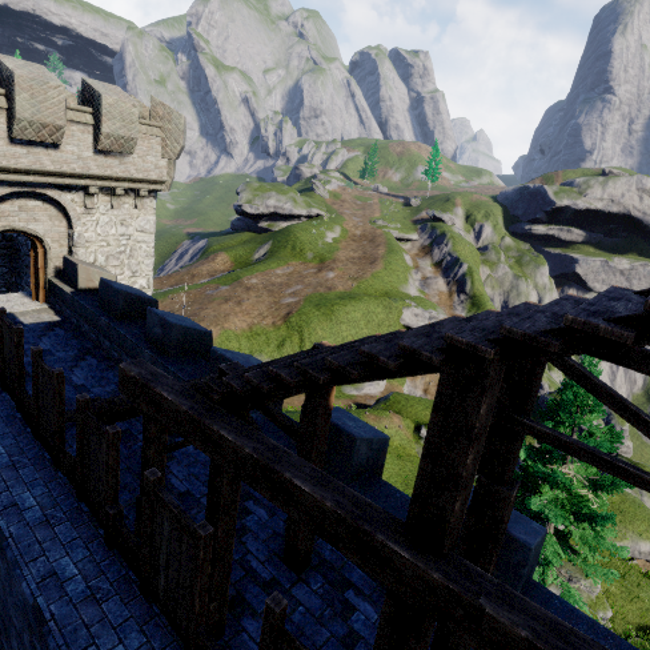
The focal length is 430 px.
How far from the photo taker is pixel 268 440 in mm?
4333

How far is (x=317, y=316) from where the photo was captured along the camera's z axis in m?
40.0

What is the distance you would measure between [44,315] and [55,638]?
1291 centimetres

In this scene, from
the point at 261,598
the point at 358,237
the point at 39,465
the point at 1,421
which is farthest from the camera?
the point at 358,237

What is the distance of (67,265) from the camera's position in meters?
15.3

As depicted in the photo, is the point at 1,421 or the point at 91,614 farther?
the point at 1,421

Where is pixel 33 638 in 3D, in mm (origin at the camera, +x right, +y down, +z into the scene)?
(-3375, 3628, 5590)

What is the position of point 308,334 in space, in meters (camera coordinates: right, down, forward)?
(-1.42, 0.76, 39.11)

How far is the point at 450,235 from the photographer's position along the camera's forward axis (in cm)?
6055

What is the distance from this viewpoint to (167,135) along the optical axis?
1692 centimetres

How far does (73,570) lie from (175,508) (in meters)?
2.16

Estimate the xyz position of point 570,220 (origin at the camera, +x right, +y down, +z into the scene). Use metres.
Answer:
(40.56, -17.32, 66.31)

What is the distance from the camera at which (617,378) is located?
6357 centimetres

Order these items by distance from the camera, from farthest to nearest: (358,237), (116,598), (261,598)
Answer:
1. (358,237)
2. (261,598)
3. (116,598)

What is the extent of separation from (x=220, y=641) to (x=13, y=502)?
3.53 meters

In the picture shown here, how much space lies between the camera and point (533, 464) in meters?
15.6

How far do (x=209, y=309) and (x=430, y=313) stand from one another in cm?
2153

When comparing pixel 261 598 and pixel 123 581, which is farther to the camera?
pixel 261 598

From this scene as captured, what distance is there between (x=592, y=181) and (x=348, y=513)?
261 ft

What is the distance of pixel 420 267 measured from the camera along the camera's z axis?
57.4m

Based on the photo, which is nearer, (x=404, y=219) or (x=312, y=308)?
(x=312, y=308)

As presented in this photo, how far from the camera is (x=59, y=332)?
14.4 metres

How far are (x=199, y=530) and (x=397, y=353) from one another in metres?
2.75
